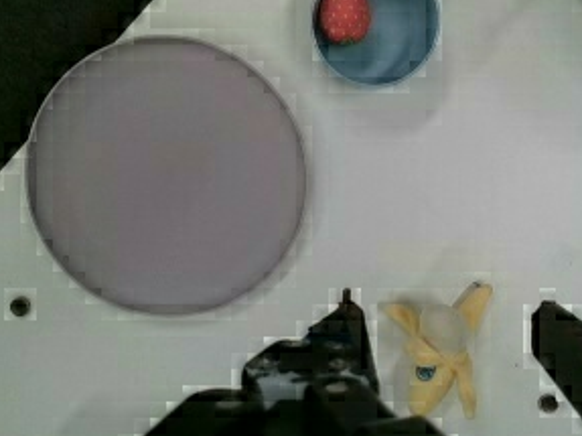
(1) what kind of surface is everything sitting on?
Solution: a plain white tabletop
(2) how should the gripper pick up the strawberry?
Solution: Close lightly around its sides so it doesn't get squashed, and lift it straight up clear of the rim.
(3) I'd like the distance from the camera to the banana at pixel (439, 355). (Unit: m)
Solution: 0.564
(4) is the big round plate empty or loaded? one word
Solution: empty
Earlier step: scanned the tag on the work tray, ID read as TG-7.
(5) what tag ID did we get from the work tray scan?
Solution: TG-7
